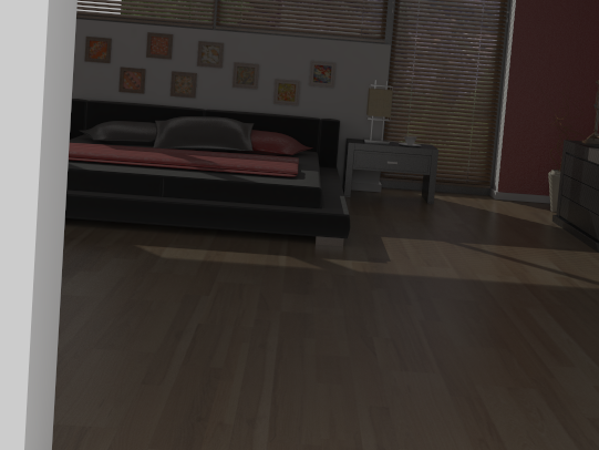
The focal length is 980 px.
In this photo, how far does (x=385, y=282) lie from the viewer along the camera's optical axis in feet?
15.8

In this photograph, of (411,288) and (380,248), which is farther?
(380,248)

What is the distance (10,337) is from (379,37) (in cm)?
670

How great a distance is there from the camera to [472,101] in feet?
27.0

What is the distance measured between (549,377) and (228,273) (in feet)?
5.83

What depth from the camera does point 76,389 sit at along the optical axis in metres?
3.08

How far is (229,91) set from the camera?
25.9ft

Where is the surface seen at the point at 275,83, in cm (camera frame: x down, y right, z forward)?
(-114, -20, 786)

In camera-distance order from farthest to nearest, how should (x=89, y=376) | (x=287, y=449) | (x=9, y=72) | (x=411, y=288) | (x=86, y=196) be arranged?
1. (x=86, y=196)
2. (x=411, y=288)
3. (x=89, y=376)
4. (x=287, y=449)
5. (x=9, y=72)

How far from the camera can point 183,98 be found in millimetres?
7902

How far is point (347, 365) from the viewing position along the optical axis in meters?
3.50

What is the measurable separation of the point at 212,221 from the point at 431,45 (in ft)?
10.8

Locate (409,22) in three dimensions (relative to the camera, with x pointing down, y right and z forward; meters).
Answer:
(-1.68, 0.91, 8.06)

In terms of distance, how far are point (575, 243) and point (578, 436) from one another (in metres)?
3.49

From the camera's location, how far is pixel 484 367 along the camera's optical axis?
3.58 meters

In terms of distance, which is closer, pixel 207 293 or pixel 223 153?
pixel 207 293

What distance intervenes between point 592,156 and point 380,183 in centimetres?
217

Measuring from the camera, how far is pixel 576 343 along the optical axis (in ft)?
13.1

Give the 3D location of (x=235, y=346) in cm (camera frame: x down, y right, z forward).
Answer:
(44, -23, 362)

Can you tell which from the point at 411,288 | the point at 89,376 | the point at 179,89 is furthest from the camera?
the point at 179,89

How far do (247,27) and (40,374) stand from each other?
21.5 ft

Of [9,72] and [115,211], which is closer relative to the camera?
[9,72]

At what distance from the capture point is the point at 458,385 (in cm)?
336
